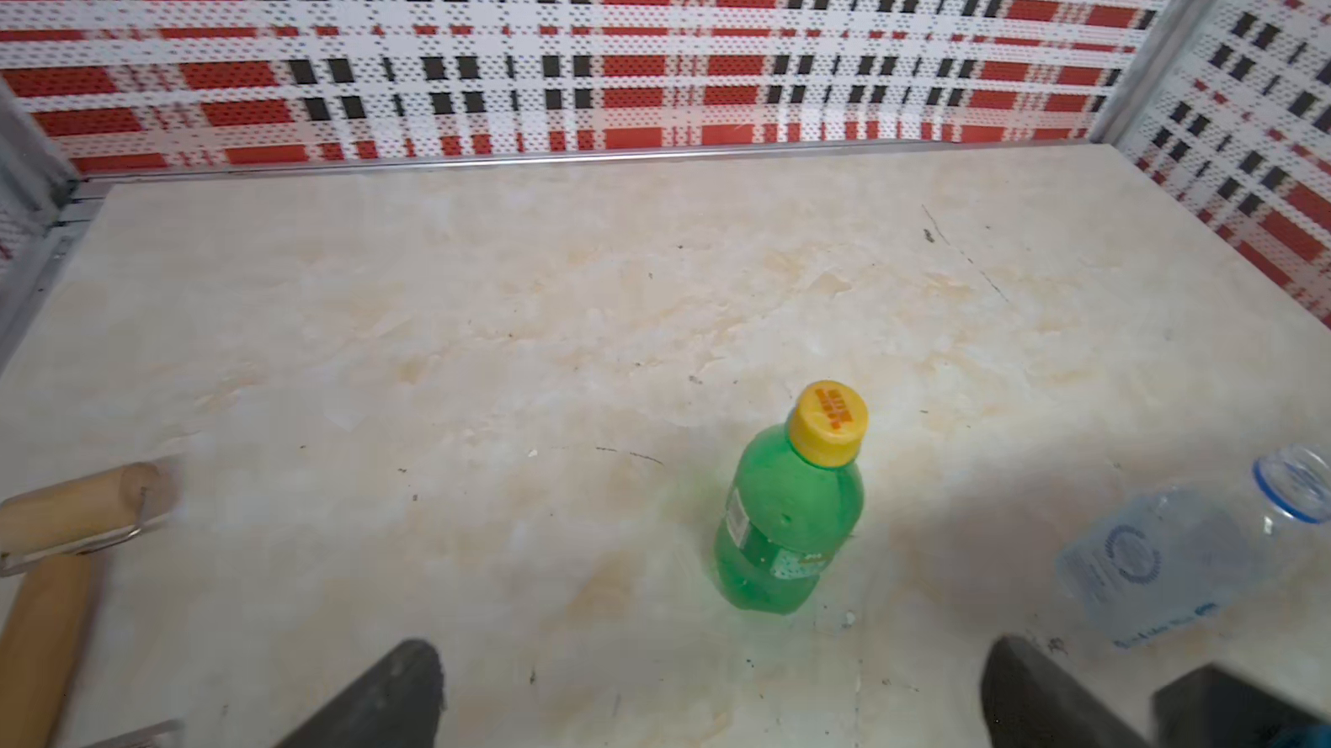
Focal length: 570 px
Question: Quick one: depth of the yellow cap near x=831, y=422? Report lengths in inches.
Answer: 8.6 in

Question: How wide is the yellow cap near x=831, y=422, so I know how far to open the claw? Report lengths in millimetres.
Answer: 28 mm

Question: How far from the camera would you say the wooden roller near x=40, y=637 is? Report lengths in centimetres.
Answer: 26.0 cm

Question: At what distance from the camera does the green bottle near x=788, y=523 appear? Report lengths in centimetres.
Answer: 24.8 cm

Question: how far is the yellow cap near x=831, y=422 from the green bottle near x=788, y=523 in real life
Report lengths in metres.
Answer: 0.054 m

